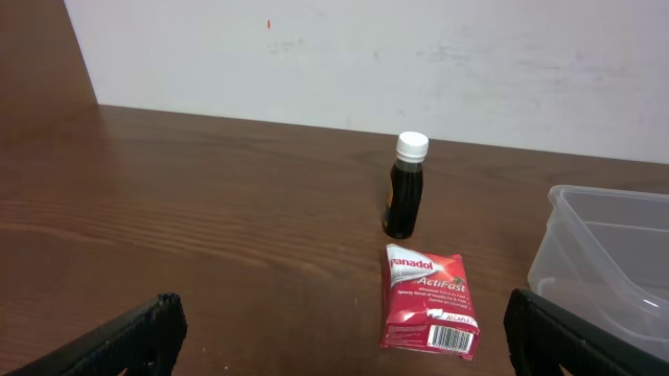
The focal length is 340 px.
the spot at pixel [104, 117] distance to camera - 61.6 cm
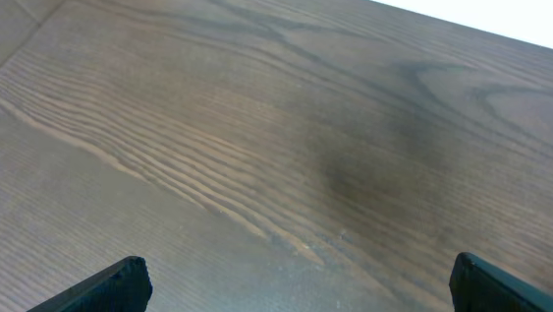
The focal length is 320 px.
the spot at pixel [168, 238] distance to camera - 33.6 cm
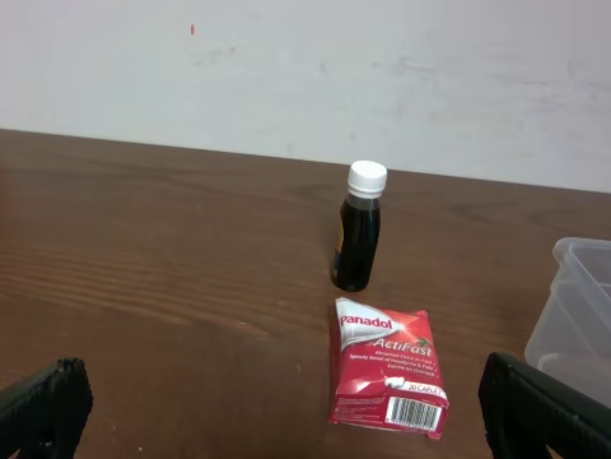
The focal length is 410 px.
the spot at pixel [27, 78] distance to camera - 57.6 cm
